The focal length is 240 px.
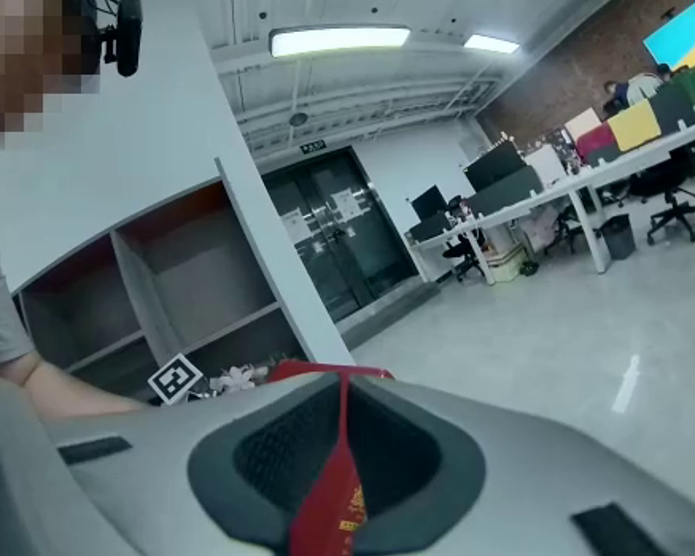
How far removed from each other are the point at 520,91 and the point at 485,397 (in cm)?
475.1

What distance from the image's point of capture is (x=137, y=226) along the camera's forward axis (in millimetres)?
399

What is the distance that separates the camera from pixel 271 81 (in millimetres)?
1743

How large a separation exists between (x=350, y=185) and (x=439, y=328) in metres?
2.359

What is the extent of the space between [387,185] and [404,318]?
6.473 ft

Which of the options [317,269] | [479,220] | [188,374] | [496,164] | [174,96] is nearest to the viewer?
[188,374]

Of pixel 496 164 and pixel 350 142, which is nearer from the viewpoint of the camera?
pixel 496 164

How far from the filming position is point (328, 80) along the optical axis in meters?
2.012

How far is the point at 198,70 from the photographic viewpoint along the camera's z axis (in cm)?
52.9

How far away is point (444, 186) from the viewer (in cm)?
362.0

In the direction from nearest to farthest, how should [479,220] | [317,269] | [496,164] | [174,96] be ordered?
[174,96] → [496,164] → [479,220] → [317,269]

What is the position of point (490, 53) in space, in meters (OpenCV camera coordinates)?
(2.103, -3.212, 2.281)

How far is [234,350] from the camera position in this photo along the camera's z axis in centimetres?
52.5

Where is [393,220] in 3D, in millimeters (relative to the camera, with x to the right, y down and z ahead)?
(678, -845, 3400)

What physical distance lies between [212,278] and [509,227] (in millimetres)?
2876

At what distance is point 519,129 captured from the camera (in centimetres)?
325.5

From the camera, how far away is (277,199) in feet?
10.381

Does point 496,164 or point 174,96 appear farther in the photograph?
point 496,164

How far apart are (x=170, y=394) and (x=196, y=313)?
0.912 ft

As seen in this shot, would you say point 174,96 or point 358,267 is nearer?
point 174,96

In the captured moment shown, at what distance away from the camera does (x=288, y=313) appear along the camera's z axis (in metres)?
0.434

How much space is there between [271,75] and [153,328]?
2321 mm

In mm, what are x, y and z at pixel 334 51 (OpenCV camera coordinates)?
(-125, -2091, 1664)
